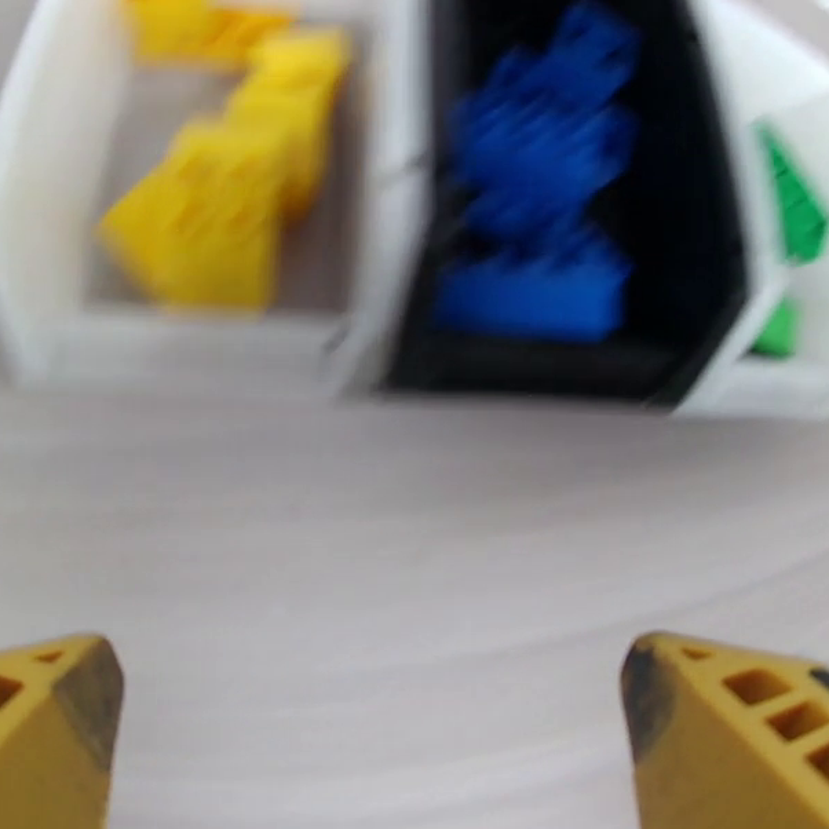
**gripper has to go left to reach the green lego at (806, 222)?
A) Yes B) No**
B)

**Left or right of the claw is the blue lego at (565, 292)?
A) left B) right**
B)

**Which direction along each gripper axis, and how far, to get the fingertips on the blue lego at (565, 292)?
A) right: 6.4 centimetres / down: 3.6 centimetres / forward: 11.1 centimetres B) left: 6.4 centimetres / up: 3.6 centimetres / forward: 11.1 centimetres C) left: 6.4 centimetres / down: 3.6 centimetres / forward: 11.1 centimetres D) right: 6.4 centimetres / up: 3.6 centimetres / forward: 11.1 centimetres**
D)

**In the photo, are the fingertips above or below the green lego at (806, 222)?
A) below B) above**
A)

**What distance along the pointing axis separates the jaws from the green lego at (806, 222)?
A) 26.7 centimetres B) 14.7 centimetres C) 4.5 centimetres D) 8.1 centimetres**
B)

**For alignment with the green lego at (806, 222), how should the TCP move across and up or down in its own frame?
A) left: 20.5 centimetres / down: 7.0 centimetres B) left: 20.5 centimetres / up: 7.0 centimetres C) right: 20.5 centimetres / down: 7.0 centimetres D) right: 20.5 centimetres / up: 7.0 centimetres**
D)

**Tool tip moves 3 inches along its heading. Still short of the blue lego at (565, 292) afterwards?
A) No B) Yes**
B)

